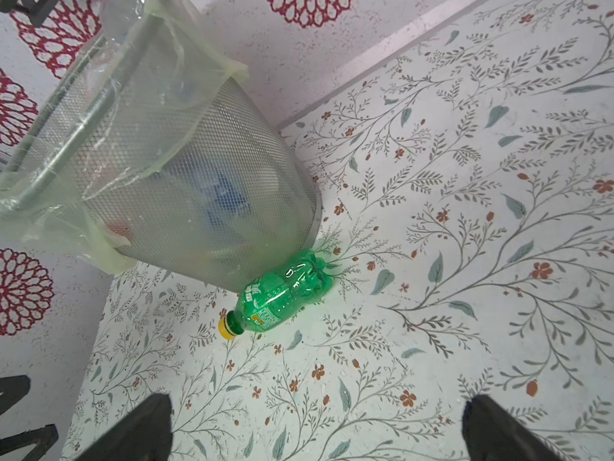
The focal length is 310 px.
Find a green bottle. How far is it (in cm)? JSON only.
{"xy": [294, 285], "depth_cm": 36.1}
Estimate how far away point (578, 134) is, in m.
0.306
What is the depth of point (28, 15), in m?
0.389
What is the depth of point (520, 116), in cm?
34.7
